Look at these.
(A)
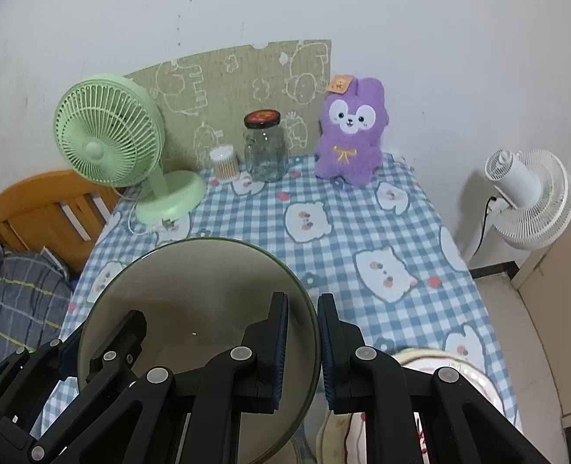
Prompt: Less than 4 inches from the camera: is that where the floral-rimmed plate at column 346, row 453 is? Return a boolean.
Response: false

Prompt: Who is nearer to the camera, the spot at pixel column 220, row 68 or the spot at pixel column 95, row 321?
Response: the spot at pixel column 95, row 321

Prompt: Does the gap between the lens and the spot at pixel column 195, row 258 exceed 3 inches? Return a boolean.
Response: true

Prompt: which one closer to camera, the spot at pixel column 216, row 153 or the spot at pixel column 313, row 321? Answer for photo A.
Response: the spot at pixel column 313, row 321

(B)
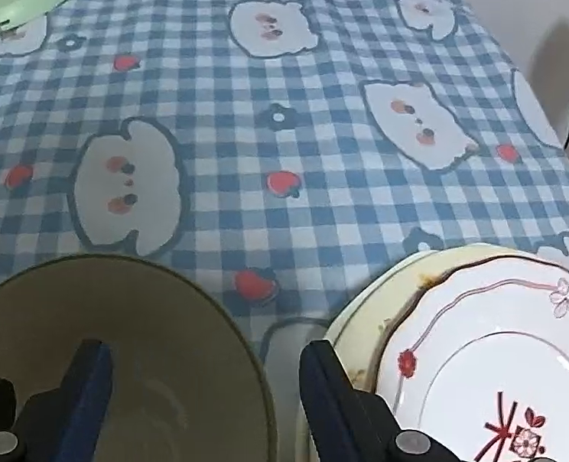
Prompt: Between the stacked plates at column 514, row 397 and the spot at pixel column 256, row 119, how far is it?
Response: about 9.9 inches

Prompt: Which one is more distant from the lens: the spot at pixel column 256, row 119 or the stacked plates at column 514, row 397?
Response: the spot at pixel column 256, row 119

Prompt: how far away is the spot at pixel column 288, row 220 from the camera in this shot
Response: about 11.5 inches

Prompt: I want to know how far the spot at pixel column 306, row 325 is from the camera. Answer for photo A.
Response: about 4.1 inches

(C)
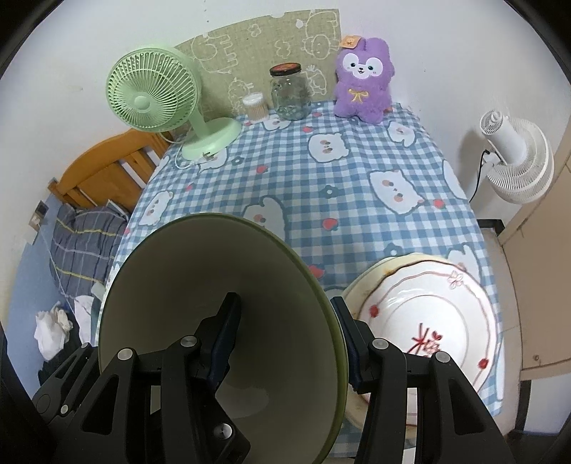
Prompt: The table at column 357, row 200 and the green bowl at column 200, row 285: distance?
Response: about 11.0 inches

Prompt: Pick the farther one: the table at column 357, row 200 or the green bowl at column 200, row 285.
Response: the table

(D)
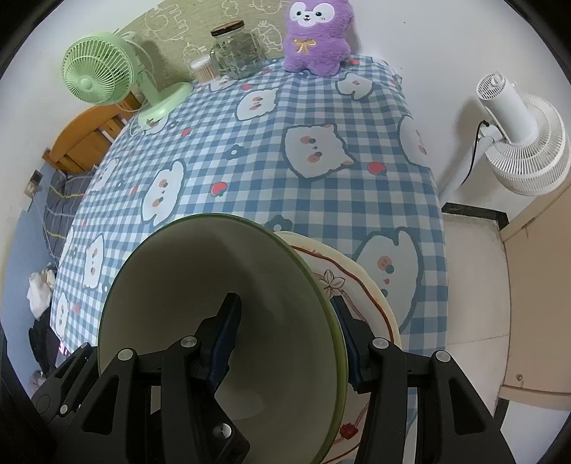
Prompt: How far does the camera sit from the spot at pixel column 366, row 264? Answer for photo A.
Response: about 15.4 inches

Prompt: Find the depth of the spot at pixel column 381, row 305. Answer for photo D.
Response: about 5.0 inches

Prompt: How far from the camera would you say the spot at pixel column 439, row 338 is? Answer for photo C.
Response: about 7.2 inches

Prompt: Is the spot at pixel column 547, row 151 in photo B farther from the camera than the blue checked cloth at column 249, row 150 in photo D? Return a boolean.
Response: true

